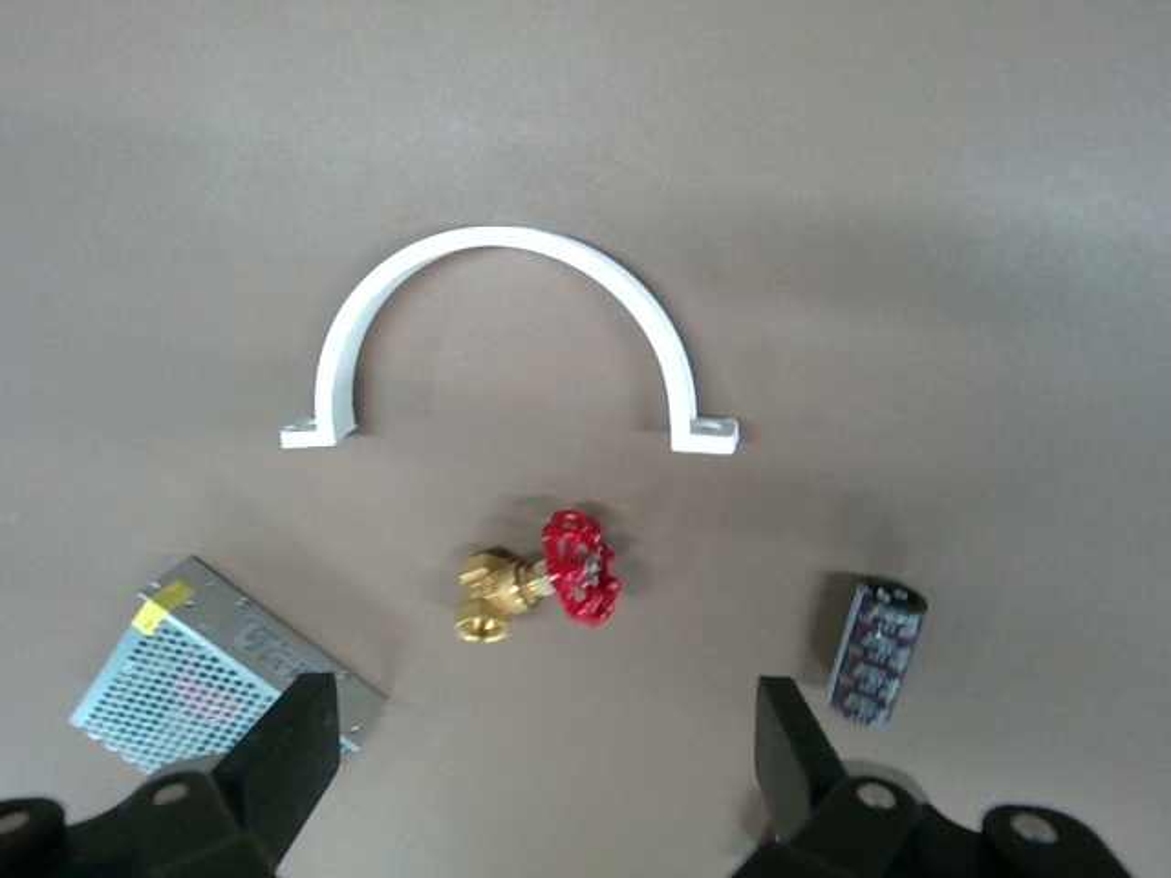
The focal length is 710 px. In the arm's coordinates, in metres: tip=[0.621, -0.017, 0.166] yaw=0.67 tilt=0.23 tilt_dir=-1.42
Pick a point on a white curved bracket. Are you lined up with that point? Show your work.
White curved bracket: pixel (698, 434)
Spot straight below the gripper: (611, 475)
Error right in the picture ~ 0.038 m
Error up in the picture ~ 0.027 m
Picture right, in the arm's axes = (cos(yaw), sin(yaw)) = (cos(0.67), sin(0.67)) = (0.784, 0.621)
Picture up, in the arm's axes = (-sin(yaw), cos(yaw)) = (-0.621, 0.784)
Move = error right * picture right + error up * picture up = 0.038 * (0.784, 0.621) + 0.027 * (-0.621, 0.784) = (0.013, 0.045) m
New position = tip + move = (0.621, -0.017) + (0.013, 0.045) = (0.634, 0.028) m
Distance to move = sqrt(0.013**2 + 0.045**2) = 0.047 m
Lined up (within 0.02 m)? 0.047 >= 0.02, so no
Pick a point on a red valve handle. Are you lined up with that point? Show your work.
Red valve handle: pixel (579, 558)
Spot straight below the gripper: (611, 475)
Error right in the picture ~ -0.010 m
Error up in the picture ~ -0.025 m
Picture right, in the arm's axes = (cos(yaw), sin(yaw)) = (cos(0.67), sin(0.67)) = (0.784, 0.621)
Picture up, in the arm's axes = (-sin(yaw), cos(yaw)) = (-0.621, 0.784)
Move = error right * picture right + error up * picture up = -0.010 * (0.784, 0.621) + (-0.025) * (-0.621, 0.784) = (0.008, -0.026) m
New position = tip + move = (0.621, -0.017) + (0.008, -0.026) = (0.629, -0.043) m
Distance to move = sqrt(0.008**2 + (-0.026)**2) = 0.027 m
Lined up (within 0.02 m)? 0.027 >= 0.02, so no
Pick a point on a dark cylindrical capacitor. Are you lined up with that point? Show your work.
Dark cylindrical capacitor: pixel (888, 611)
Spot straight below the gripper: (611, 475)
Error right in the picture ~ 0.120 m
Error up in the picture ~ -0.049 m
Picture right, in the arm's axes = (cos(yaw), sin(yaw)) = (cos(0.67), sin(0.67)) = (0.784, 0.621)
Picture up, in the arm's axes = (-sin(yaw), cos(yaw)) = (-0.621, 0.784)
Move = error right * picture right + error up * picture up = 0.120 * (0.784, 0.621) + (-0.049) * (-0.621, 0.784) = (0.125, 0.036) m
New position = tip + move = (0.621, -0.017) + (0.125, 0.036) = (0.746, 0.019) m
Distance to move = sqrt(0.125**2 + 0.036**2) = 0.130 m
Lined up (within 0.02 m)? 0.130 >= 0.02, so no
